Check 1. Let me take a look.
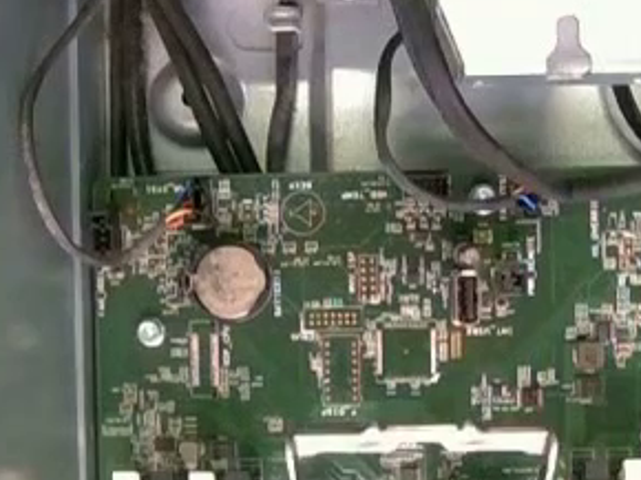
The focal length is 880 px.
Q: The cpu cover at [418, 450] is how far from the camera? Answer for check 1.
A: approximately 0.244 m
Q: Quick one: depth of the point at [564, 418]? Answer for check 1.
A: approximately 0.240 m
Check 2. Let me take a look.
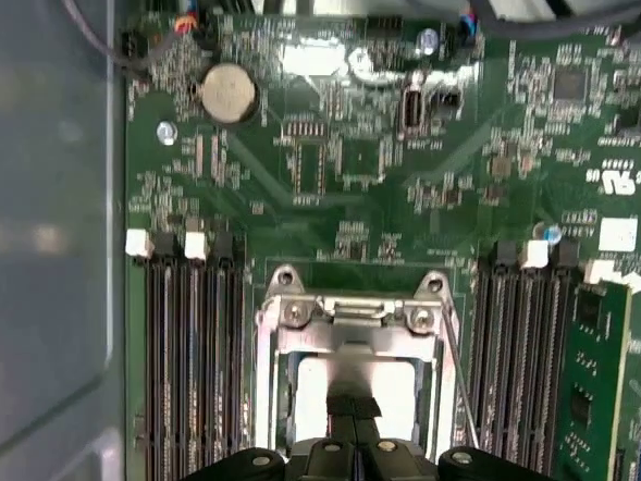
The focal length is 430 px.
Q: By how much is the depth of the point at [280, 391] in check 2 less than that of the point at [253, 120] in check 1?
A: 0.102 m
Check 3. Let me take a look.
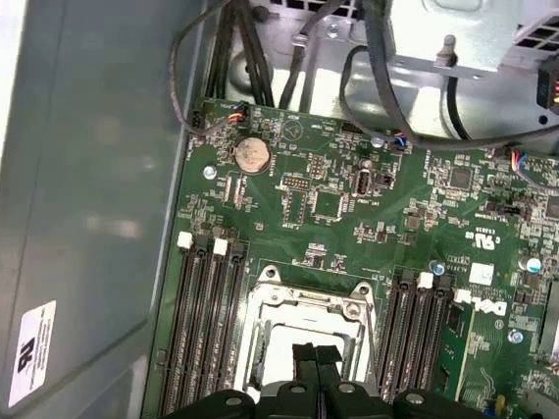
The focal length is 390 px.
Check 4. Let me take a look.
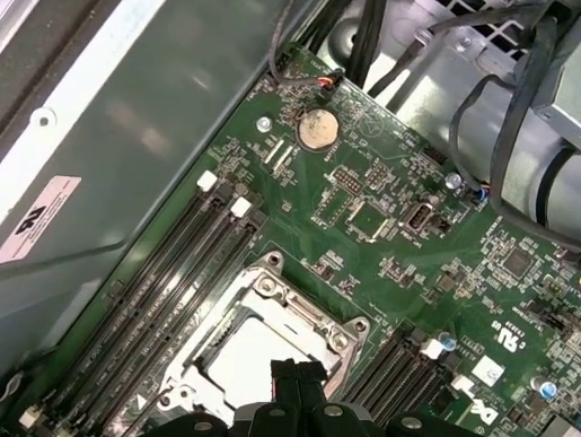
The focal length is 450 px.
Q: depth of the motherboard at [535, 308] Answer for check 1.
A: approximately 0.242 m
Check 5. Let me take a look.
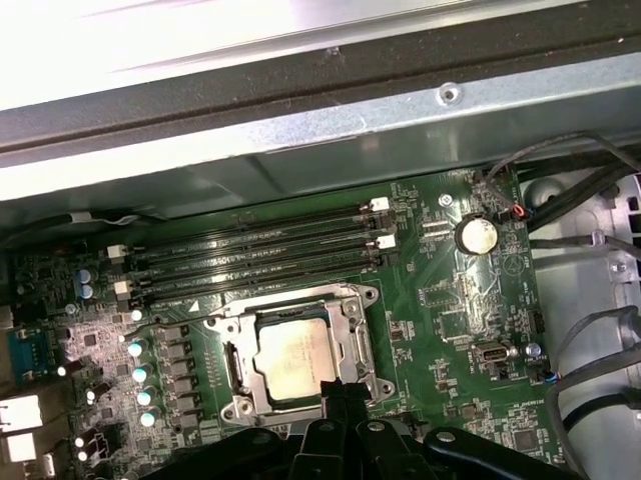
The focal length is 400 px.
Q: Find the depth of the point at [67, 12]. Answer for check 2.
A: approximately 0.133 m
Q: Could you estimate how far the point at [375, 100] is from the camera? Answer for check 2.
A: approximately 0.157 m
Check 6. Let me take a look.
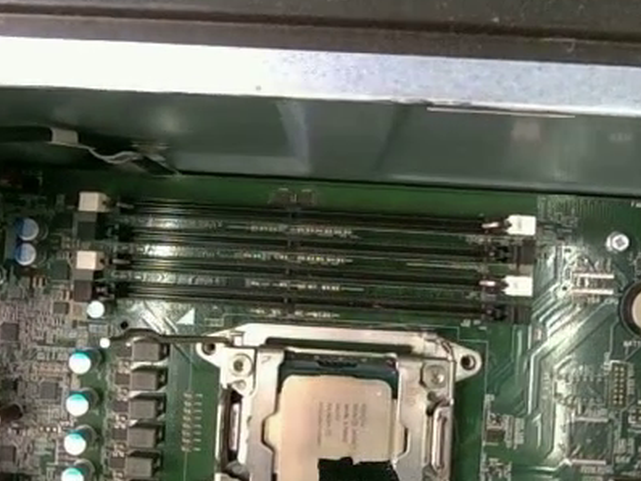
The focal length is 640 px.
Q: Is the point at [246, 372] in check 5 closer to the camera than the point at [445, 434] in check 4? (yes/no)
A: no
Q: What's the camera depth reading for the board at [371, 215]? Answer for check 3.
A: approximately 0.228 m
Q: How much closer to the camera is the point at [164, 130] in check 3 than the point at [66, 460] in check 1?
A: 0.033 m
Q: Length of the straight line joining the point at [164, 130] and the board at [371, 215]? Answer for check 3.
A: approximately 0.125 m
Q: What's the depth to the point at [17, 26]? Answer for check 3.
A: approximately 0.086 m
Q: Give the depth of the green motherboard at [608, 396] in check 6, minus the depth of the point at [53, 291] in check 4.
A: 0.056 m
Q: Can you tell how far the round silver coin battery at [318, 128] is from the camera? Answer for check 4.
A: approximately 0.224 m
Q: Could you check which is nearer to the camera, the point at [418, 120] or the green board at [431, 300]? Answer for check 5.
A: the point at [418, 120]
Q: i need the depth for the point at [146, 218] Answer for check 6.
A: approximately 0.232 m
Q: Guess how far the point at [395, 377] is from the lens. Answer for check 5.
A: approximately 0.231 m
